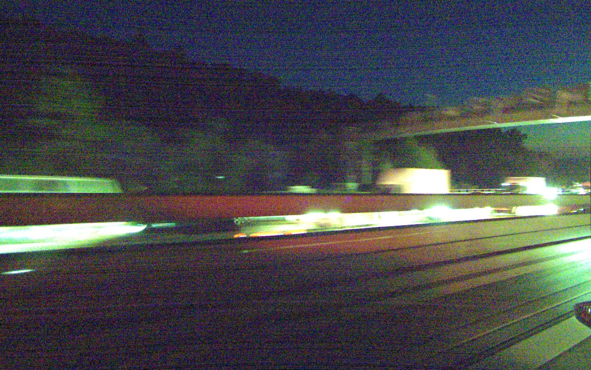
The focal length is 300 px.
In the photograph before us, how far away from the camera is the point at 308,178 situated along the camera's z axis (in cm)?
3575

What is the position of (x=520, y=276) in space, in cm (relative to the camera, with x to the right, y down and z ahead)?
(339, 130, 462)

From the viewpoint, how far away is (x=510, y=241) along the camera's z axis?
3877 mm

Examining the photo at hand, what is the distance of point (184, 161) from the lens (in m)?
25.3

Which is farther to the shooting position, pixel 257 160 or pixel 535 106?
pixel 257 160

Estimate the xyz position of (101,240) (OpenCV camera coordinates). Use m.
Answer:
(-1.60, 0.42, 2.47)

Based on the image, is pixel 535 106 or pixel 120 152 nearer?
pixel 535 106

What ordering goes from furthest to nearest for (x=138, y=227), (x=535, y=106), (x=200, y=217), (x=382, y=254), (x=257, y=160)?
(x=257, y=160), (x=535, y=106), (x=382, y=254), (x=200, y=217), (x=138, y=227)

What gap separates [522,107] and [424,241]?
2296cm

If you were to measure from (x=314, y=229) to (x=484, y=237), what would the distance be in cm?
234

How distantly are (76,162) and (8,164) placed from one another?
359 cm

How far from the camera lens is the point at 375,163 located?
43112mm

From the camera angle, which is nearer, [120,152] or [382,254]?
[382,254]

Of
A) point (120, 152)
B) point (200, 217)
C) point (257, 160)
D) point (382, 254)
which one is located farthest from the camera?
point (257, 160)

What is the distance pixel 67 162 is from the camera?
858 inches

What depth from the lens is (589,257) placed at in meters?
6.00

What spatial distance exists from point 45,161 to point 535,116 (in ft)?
106

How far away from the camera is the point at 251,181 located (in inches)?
1334

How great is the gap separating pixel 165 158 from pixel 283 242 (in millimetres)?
24774

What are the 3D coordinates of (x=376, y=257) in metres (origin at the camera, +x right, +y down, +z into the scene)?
(0.70, 0.61, 2.71)

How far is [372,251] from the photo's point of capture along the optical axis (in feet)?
8.87

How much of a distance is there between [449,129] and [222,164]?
19490 mm

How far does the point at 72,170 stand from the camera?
22.9 meters
